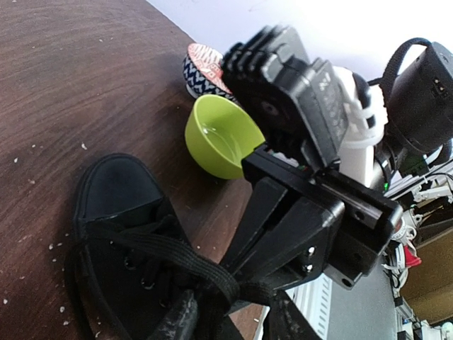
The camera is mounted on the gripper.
- Looking from the gripper camera, is the blue-patterned bowl at [202, 74] or the black shoe at [156, 290] the one closer to the fingertips?
= black shoe
- On screen, relative to the blue-patterned bowl at [202, 74], is the lime green bowl at [222, 134] up or down?
= down
- Which way should the gripper move sideways to get away from the lime green bowl at [222, 134], left or right?
= right
- Is advancing the gripper 34cm too little to take its fingertips up to the lime green bowl at [222, 134]?
= no
